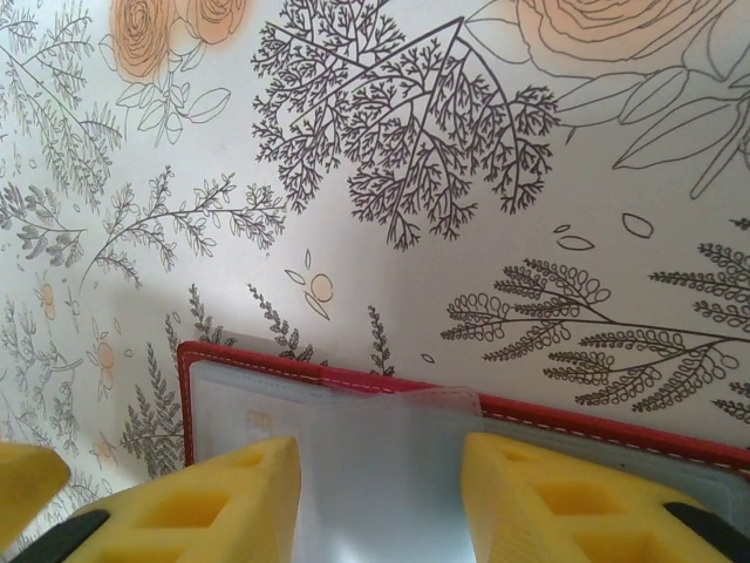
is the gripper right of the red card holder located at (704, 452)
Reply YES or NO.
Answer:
NO
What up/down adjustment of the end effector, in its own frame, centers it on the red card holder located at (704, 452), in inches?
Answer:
up 0.6 inches
